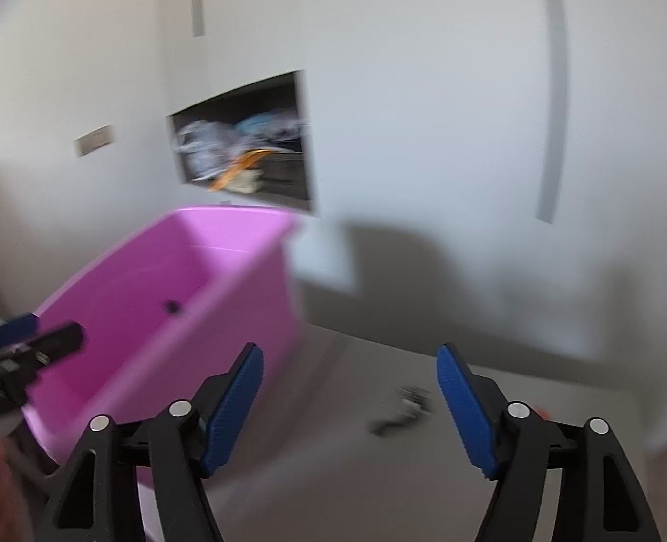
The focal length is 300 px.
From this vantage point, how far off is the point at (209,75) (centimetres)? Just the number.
77.4

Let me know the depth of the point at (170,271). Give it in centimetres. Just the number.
42.5

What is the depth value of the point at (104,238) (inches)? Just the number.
44.5

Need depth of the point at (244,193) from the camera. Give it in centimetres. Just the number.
100.2

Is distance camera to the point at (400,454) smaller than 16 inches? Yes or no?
yes

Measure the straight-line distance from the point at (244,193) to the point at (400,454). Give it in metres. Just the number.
0.949

